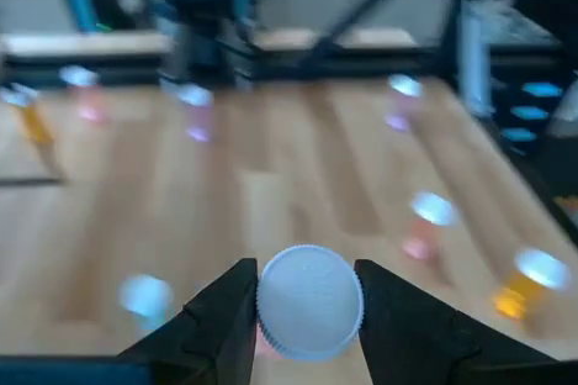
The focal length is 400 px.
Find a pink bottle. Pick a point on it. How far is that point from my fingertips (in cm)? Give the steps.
Where the fingertips would meet: at (313, 279), depth ~ 11.0 cm
Pink bottle: at (406, 88), depth ~ 48.1 cm
Ahead = object depth - fingertip depth = 48.1 - 11.0 = 37.1 cm
Right of the fingertips ~ 14.7 cm
Down from the fingertips ~ -16.5 cm
Total distance = sqrt(ahead**2 + right**2 + down**2) = sqrt(37.1**2 + 14.7**2 + (-16.5)**2) = 43.2 cm
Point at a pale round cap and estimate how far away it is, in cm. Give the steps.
Position in the image: (537, 263)
Edges: (535, 282), (549, 254)
Span in pixels = sqrt((549 - 535)**2 + (282 - 254)**2) = 31 px
Actual span ~ 2.5 cm
Depth = focal length * actual span / span in pixels = 400 * 2.5 / 31 = 32.3 cm
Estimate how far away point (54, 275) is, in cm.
35.5
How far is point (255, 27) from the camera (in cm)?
55.7
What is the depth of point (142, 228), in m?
0.396
